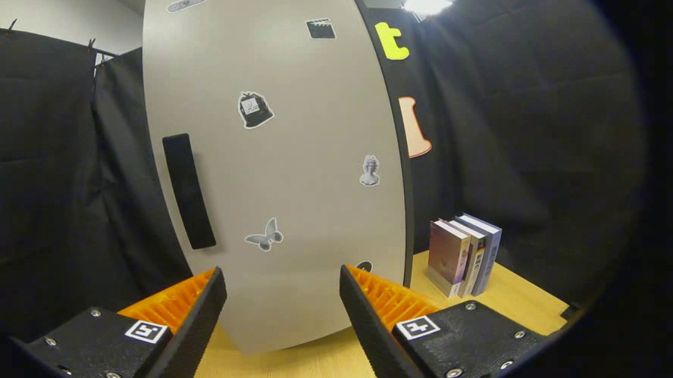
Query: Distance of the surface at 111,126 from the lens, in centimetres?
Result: 65.5 centimetres
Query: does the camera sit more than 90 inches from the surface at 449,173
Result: no
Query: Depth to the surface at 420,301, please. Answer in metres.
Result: 0.105 metres
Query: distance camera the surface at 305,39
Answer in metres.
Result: 0.247 metres
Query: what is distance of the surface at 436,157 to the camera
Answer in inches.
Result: 39.2 inches
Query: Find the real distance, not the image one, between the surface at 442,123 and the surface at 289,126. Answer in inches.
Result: 36.8 inches
